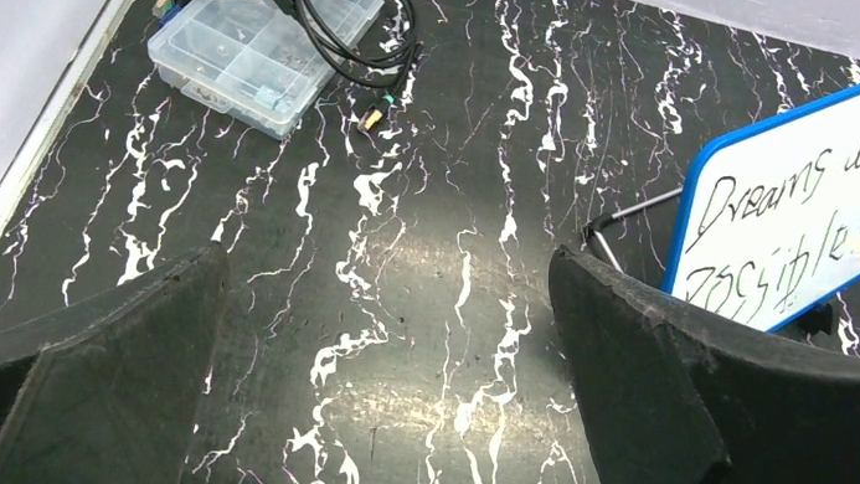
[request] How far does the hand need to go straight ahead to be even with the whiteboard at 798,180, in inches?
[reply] approximately 5.8 in
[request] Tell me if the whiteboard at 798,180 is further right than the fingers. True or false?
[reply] true
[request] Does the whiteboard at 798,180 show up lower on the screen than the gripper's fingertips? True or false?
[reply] false
